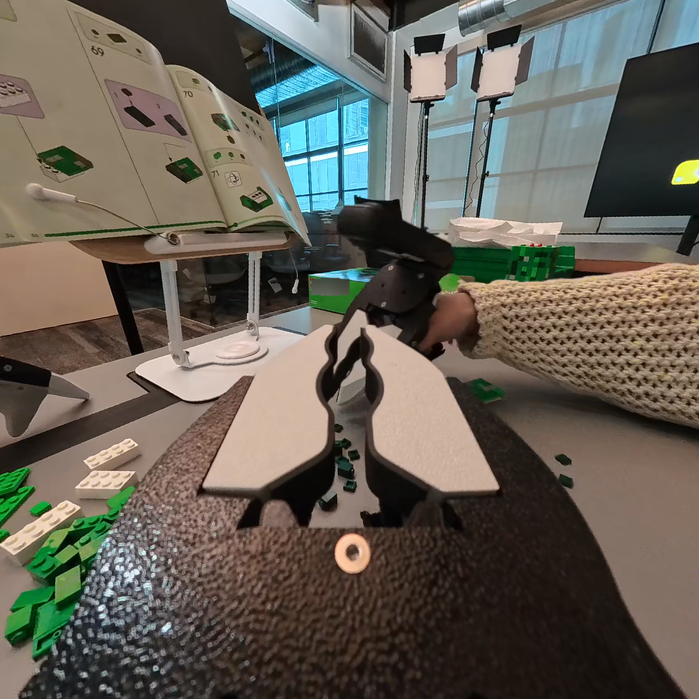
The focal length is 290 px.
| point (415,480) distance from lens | 6.5 cm |
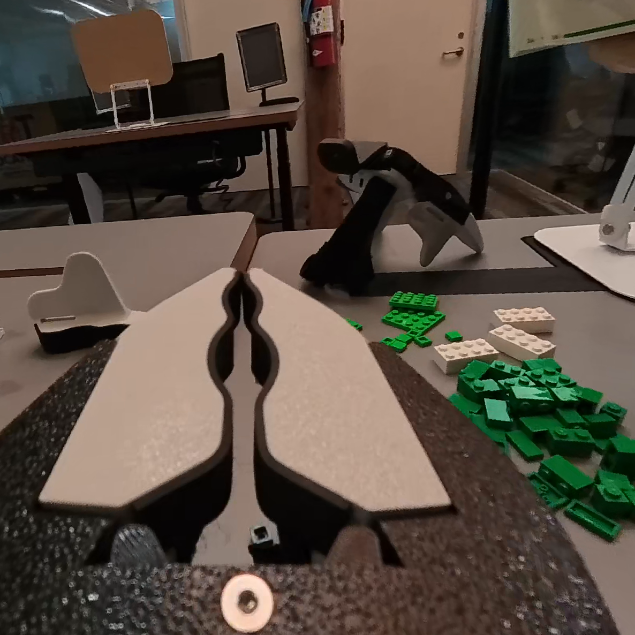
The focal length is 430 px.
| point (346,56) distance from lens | 332.9 cm |
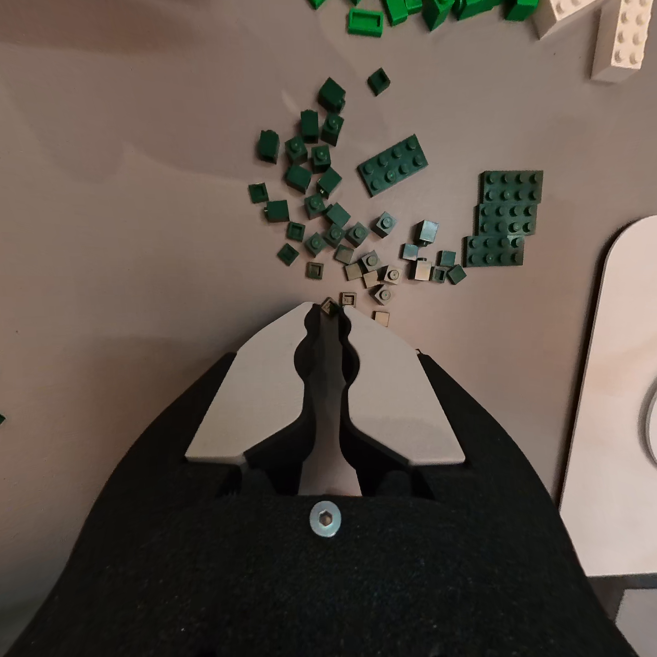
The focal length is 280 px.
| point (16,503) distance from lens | 14.5 cm |
